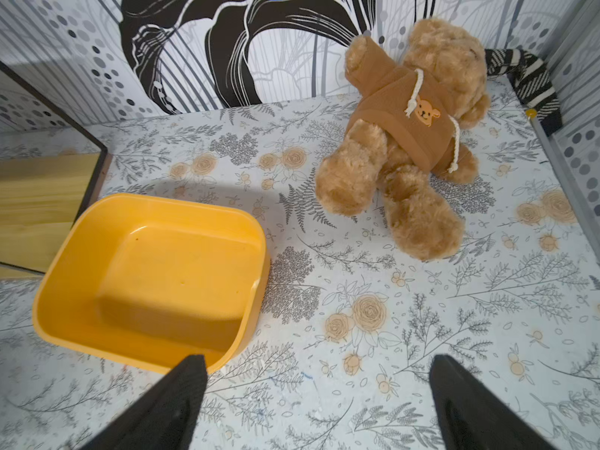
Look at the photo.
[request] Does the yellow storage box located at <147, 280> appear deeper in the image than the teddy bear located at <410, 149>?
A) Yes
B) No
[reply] A
